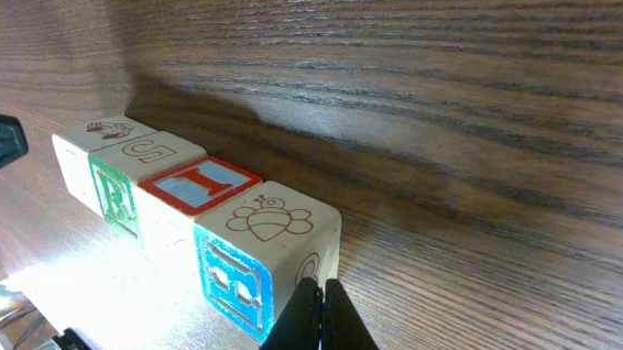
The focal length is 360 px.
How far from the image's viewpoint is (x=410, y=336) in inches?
4.20

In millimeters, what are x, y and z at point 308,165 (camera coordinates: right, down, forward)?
(-1, -3, 106)

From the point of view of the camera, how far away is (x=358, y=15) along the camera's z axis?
0.080 m

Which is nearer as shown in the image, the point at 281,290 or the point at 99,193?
the point at 281,290

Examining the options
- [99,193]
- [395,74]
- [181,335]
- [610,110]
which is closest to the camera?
[610,110]

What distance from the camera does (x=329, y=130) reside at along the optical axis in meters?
0.097

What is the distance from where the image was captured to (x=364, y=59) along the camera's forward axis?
0.273ft

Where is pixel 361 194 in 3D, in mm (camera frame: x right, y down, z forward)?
(14, 5, 98)

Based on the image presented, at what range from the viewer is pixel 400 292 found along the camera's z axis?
10.3cm

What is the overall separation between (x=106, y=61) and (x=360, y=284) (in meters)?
0.144

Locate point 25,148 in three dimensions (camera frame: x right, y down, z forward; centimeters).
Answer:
(-11.9, -1.1, 14.9)

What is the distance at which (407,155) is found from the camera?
0.280 feet

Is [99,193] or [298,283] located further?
[99,193]

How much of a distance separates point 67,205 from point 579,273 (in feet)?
1.022

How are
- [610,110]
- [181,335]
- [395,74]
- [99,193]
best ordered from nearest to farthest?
[610,110]
[395,74]
[99,193]
[181,335]

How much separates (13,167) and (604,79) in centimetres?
42.9

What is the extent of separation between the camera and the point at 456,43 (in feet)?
0.229

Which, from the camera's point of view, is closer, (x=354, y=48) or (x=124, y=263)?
(x=354, y=48)

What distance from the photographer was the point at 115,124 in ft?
0.499

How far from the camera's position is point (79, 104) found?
192mm

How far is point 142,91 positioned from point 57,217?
0.726 ft

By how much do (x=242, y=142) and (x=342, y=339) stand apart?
76 millimetres
